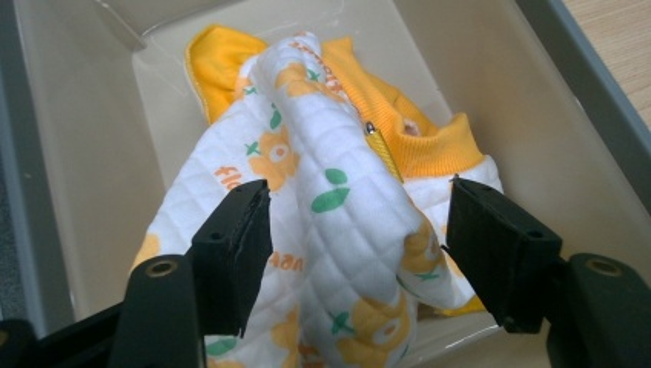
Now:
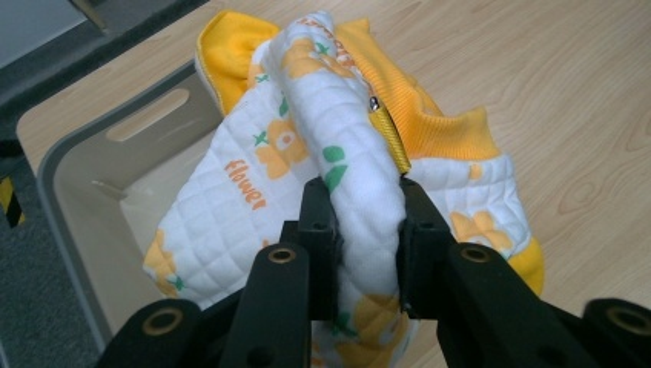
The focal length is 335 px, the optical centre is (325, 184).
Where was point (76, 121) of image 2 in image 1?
out of view
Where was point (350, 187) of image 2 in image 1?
moved
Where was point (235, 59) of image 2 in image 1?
moved
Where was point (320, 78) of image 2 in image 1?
moved
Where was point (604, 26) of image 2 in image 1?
out of view
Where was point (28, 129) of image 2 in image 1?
out of view
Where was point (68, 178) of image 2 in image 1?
out of view
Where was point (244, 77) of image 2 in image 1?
moved
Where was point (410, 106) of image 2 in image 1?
moved
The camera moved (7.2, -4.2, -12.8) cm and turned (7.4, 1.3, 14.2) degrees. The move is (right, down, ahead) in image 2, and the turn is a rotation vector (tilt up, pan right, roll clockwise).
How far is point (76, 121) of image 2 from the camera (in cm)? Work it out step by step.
In image 1: out of view, so can't triangulate
Depth ~ 39.4 cm
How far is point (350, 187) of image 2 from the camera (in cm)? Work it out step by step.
In image 1: it moved, so can't triangulate
Depth ~ 8.3 cm
